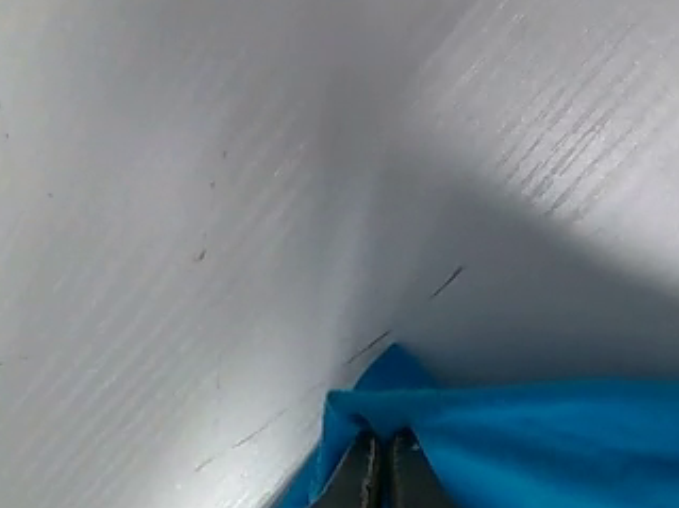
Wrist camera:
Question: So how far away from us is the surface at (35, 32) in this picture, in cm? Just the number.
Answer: 16.6

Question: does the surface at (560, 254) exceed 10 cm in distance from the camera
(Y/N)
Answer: Y

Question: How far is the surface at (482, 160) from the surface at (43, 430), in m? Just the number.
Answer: 0.137

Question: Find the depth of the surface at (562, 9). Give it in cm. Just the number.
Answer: 15.4

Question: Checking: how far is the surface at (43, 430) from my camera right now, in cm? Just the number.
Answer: 22.3

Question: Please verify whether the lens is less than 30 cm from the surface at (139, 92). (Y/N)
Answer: Y

